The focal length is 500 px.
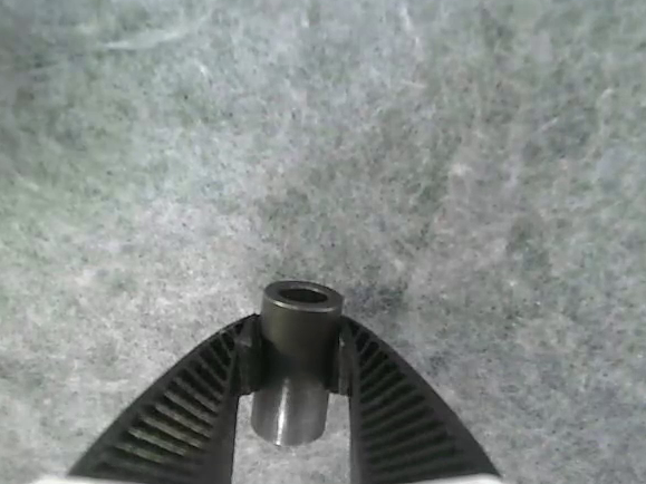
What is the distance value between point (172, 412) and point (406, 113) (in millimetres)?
80

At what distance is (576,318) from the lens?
0.125 meters

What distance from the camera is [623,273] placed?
122 mm

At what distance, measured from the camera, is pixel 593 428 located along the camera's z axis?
131 millimetres

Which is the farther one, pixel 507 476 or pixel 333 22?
pixel 507 476

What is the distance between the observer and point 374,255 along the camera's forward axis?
0.407ft

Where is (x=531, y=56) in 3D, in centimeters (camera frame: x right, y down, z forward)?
(4.6, -4.1, 11.2)

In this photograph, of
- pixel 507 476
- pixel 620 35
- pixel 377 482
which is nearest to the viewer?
pixel 377 482

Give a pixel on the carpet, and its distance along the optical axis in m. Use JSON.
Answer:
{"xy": [520, 152], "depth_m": 0.117}

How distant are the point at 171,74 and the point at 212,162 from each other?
0.071 ft

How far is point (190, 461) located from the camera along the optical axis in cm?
8.0

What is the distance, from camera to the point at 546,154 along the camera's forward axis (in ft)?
0.382

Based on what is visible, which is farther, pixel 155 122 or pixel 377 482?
pixel 155 122

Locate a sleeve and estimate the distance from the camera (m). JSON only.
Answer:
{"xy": [300, 309], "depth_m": 0.107}

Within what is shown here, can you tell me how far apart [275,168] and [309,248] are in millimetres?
21

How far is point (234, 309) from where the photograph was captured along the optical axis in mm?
129

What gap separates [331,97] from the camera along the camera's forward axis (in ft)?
0.384

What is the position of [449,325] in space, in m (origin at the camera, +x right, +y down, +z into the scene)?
(0.032, 0.021, 0.127)

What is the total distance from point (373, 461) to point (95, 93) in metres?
0.101
